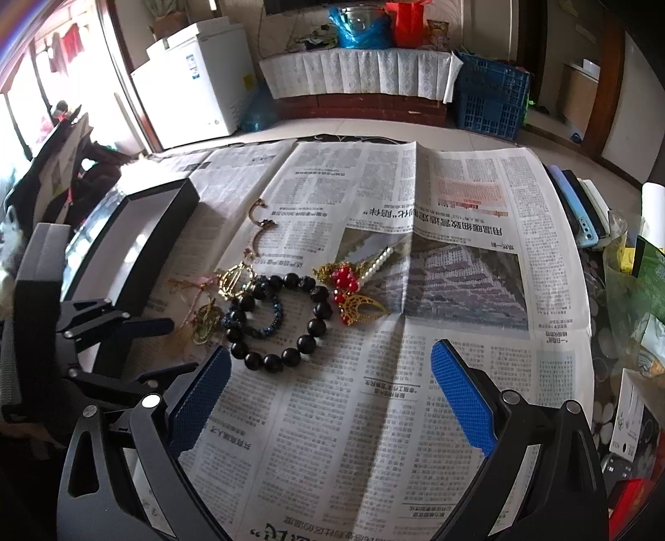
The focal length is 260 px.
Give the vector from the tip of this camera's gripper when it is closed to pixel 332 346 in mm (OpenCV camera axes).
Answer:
(-1, 17, 57)

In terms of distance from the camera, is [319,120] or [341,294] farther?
[319,120]

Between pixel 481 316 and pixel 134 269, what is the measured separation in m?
0.34

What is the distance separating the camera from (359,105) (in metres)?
1.33

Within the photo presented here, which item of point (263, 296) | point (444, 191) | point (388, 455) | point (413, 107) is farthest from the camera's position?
point (413, 107)

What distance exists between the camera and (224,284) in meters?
0.23

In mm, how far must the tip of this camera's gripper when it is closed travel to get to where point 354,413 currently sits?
64

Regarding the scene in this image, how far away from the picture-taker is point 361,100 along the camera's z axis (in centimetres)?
129.6

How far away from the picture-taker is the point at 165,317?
0.728ft

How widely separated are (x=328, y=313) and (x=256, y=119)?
174.1 cm

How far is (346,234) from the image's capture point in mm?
250

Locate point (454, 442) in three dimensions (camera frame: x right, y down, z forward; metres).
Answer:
(0.082, 0.113, 0.131)

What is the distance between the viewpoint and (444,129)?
4.112ft

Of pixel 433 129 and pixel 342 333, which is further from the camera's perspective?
pixel 433 129

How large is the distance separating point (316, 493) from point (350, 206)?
266mm

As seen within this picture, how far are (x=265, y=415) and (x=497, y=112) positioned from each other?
1733 millimetres

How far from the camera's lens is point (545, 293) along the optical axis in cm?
18.0

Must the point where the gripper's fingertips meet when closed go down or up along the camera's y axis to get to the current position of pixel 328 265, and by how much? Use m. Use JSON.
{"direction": "up", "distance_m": 0.045}

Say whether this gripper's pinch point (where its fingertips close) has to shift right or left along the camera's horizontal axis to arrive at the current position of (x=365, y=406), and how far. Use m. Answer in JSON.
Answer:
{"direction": "right", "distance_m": 0.021}

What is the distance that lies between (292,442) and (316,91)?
1.73 m

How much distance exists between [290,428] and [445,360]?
0.393 feet

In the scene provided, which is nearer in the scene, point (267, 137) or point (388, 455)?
point (388, 455)

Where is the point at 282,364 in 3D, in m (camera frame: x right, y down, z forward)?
(-0.037, 0.066, 0.179)

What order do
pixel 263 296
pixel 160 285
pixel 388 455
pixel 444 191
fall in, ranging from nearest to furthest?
pixel 388 455 < pixel 263 296 < pixel 160 285 < pixel 444 191

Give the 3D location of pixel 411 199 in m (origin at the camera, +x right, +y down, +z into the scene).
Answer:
(0.086, -0.083, 0.262)

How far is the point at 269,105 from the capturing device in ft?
4.88

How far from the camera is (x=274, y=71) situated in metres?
1.23
